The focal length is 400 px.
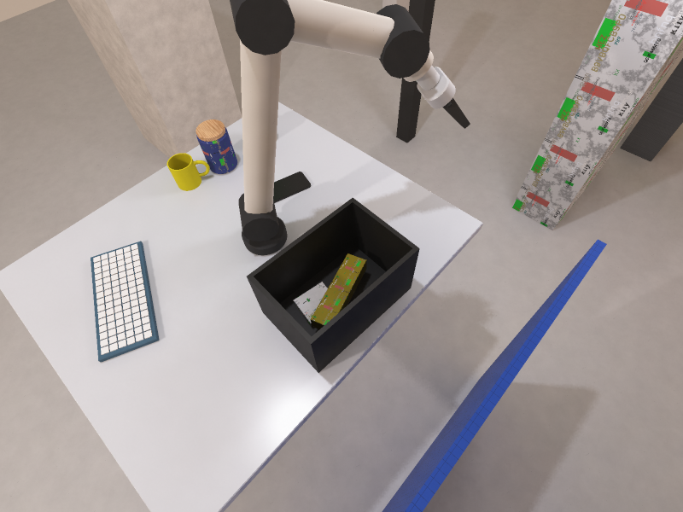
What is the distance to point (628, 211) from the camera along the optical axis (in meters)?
2.220

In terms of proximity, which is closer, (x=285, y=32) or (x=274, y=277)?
(x=285, y=32)

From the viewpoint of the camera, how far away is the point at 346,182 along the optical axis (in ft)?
3.861

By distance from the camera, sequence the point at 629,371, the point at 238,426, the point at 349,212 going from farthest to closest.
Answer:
the point at 629,371 > the point at 349,212 > the point at 238,426

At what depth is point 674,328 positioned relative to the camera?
1835 millimetres

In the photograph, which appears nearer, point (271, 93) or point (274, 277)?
point (271, 93)

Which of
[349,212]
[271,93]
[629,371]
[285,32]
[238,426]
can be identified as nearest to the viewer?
[285,32]

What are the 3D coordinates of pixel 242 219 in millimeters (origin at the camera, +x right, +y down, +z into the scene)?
(-239, -87, 960)

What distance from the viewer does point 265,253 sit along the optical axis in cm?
102.9

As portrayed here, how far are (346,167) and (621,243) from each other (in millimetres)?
1719

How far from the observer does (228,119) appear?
2487mm

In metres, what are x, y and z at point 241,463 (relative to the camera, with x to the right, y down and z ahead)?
(-0.194, 0.402, 0.774)

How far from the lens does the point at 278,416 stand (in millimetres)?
820

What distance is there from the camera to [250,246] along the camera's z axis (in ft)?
3.345

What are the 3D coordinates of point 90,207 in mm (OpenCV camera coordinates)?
(-1493, -286, 2375)

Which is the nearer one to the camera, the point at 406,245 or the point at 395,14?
the point at 395,14

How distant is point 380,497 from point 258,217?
3.951 feet

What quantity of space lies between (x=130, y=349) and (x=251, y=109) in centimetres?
59.6

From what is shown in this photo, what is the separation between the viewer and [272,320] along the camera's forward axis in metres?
0.904

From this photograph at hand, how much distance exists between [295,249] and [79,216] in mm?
2071

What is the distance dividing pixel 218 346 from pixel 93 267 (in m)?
0.414

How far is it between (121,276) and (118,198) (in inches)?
11.67

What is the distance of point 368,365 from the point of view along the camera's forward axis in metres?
1.790
